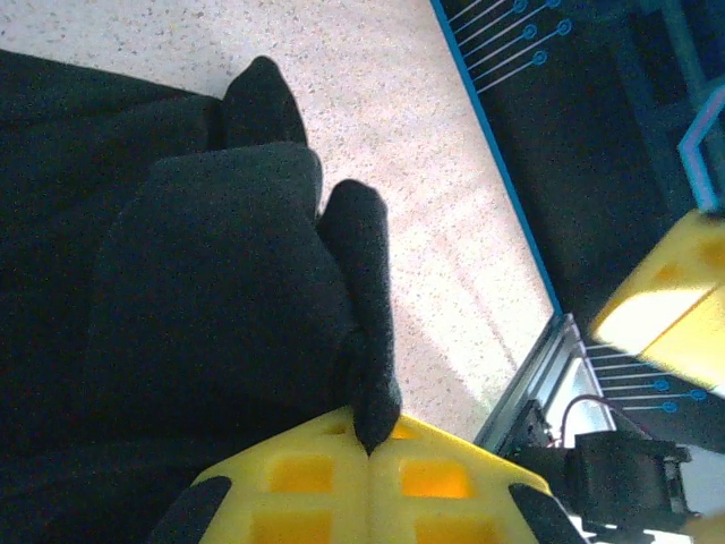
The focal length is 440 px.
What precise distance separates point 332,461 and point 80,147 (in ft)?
0.717

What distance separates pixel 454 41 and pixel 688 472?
58.6 cm

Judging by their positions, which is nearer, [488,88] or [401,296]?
[401,296]

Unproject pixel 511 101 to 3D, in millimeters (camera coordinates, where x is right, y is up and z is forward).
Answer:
(214, 244, 631)

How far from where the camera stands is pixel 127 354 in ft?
0.473

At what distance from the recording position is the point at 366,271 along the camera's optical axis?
102mm

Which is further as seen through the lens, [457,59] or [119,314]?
[457,59]

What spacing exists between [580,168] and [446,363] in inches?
14.59

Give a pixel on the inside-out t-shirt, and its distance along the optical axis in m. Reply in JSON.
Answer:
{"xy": [205, 295], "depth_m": 0.130}

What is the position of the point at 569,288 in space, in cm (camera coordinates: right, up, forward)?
(31.9, -2.6, 67.6)

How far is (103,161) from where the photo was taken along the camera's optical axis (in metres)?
0.221

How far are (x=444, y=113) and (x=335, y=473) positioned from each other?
541 mm

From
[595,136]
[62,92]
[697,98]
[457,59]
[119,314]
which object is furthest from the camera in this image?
[457,59]

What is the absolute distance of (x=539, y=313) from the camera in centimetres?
60.8

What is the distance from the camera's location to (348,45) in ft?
1.421

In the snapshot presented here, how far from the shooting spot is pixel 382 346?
8.9 centimetres

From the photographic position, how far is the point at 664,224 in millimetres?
573

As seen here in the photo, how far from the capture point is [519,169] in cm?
65.7
